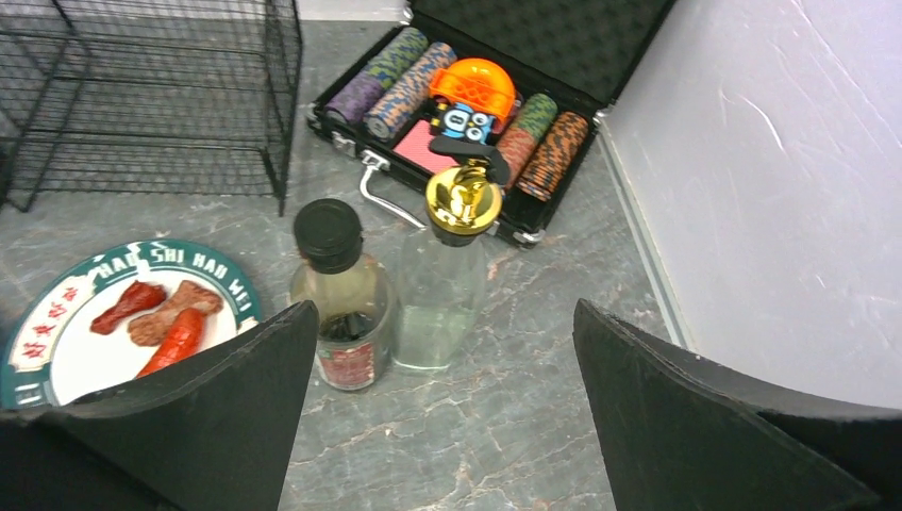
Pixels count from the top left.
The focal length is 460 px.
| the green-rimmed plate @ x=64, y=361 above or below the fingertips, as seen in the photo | below |
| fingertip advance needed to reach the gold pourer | 6.9 cm |
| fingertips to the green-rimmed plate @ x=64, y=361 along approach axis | 9.6 cm |
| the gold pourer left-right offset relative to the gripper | 0.8 cm right |
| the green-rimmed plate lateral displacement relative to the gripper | 32.8 cm left |
